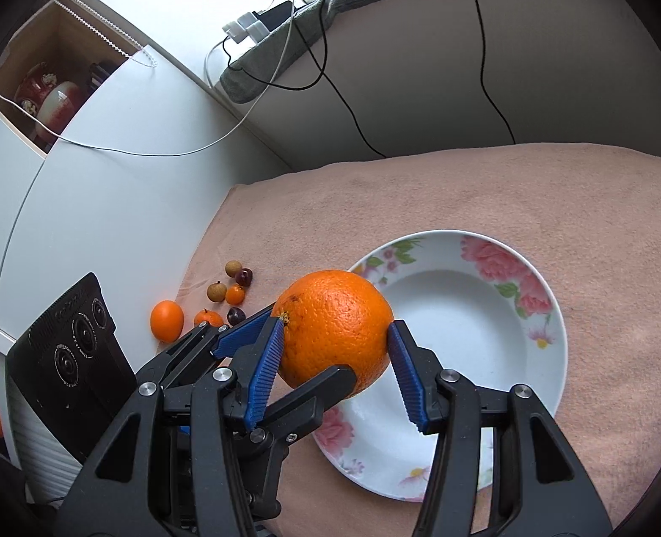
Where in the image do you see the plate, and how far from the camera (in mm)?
(458,313), 162 mm

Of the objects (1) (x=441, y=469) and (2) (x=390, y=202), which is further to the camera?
(2) (x=390, y=202)

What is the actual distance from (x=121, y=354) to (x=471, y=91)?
17.58 inches

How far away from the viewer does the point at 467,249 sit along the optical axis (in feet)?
0.51

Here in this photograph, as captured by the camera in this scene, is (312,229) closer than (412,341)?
No

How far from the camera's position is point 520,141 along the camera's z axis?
0.907ft

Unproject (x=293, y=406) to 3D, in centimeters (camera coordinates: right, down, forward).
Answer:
(-1.5, 5.6, 9.4)

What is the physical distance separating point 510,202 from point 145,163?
543 millimetres

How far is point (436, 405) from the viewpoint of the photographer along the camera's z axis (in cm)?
6.7

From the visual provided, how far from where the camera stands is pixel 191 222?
1.502 ft

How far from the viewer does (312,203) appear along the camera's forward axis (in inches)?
12.38

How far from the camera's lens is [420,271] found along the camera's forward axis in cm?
17.9

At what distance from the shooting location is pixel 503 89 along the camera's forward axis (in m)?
0.22

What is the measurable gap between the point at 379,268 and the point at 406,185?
0.346 ft

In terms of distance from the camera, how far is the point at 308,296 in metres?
0.13

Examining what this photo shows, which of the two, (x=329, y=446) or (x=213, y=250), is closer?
(x=329, y=446)

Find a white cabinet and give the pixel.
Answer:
[98,203]

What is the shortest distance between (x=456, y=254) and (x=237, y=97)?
49.6 cm

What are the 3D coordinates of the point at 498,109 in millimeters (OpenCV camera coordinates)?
(230, -214, 250)

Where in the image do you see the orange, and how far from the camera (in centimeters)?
(335,326), 11.5 centimeters
